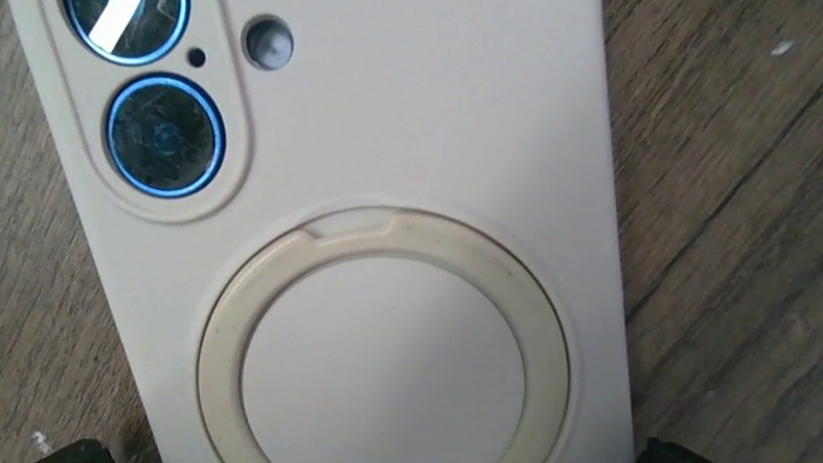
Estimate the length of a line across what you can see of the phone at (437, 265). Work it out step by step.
True size ≈ 7.5 cm
Edges: (105, 289), (618, 253)
Apparent size = √((618 − 105)² + (289 − 253)²) = 514 px
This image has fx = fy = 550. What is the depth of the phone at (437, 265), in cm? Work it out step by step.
Depth = focal length × true size / apparent size = 550 × 7.5 / 514 = 8.0 cm
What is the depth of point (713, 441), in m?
0.10
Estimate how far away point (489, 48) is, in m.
0.07
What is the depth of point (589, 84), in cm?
7.3
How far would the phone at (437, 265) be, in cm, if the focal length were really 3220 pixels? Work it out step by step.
Depth = focal length × true size / apparent size = 3220 × 7.5 / 514 = 47.0 cm
